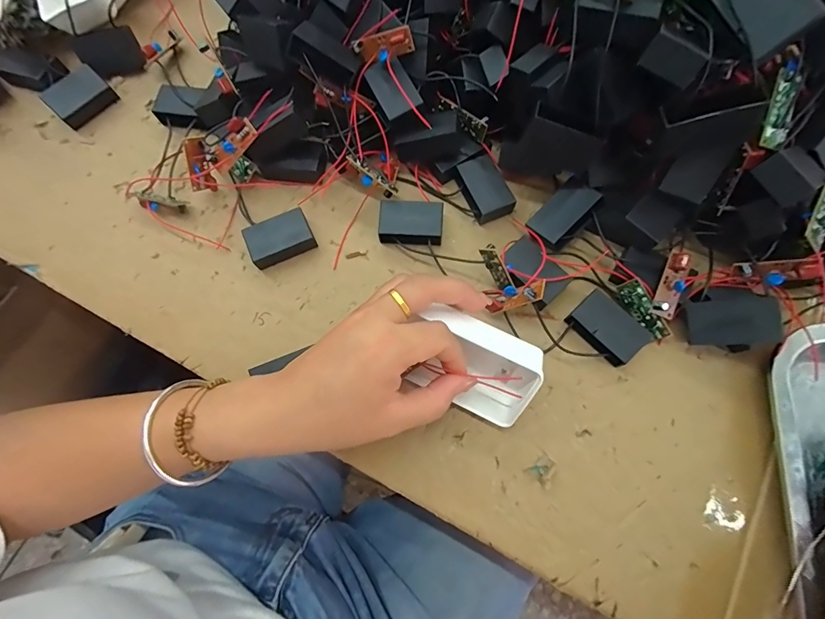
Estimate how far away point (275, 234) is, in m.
0.290
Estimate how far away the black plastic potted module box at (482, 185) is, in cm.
30.8
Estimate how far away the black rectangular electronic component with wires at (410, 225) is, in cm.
30.1
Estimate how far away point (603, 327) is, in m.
0.266
